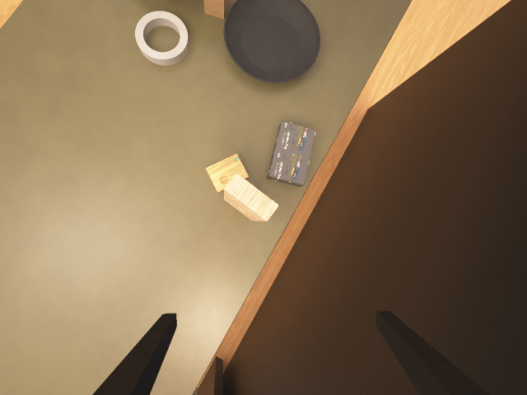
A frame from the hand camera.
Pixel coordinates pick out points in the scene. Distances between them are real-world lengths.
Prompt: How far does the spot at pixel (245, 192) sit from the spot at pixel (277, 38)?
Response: 18 inches

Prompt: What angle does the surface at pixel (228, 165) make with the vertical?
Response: 90°

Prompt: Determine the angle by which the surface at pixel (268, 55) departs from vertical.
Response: 90°

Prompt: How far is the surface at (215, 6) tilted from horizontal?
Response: 90°

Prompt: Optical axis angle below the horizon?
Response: 81°

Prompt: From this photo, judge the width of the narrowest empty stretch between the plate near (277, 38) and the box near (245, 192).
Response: 10 inches

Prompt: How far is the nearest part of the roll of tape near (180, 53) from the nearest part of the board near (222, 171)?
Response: 9 inches

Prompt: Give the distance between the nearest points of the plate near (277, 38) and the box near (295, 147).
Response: 3 inches

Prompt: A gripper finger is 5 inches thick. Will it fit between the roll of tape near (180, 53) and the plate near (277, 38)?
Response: Nope

